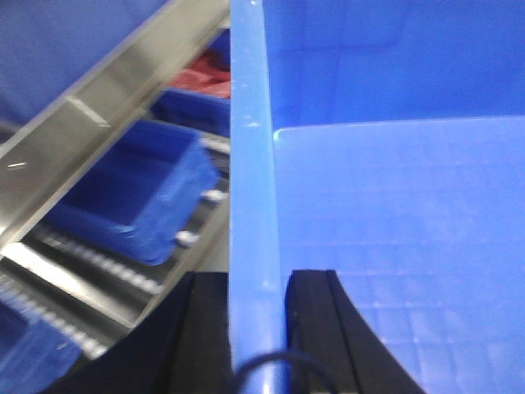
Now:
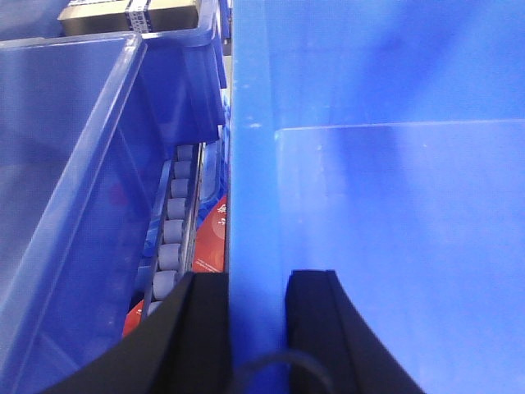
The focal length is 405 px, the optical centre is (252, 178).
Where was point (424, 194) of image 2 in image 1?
[422, 192]
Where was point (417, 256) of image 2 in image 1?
[415, 254]
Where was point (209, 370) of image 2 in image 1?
on the gripper
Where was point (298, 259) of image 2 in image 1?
[296, 258]
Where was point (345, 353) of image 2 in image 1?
on the gripper
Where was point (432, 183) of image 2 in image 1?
[430, 181]
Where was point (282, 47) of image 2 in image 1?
[279, 44]
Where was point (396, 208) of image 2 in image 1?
[394, 207]
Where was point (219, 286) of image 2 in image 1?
on the gripper
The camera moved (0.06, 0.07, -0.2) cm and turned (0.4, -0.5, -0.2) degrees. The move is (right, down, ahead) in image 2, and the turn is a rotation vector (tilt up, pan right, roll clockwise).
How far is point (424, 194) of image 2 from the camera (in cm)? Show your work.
Match in image 1: (422, 192)
Lens distortion: small
Without the rotation = (422, 192) rotated by (-0.4, 0.5, 0.2) degrees = (426, 195)
Parallax in x = 426 - 424 = 2 px, too small to triangulate
Estimated depth ~ 30.9 cm
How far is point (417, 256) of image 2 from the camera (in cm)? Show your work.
Match in image 1: (415, 254)
Lens distortion: small
Without the rotation = (415, 254) rotated by (-0.4, 0.5, 0.2) degrees = (419, 258)
Parallax in x = 419 - 417 = 2 px, too small to triangulate
Estimated depth ~ 27.5 cm
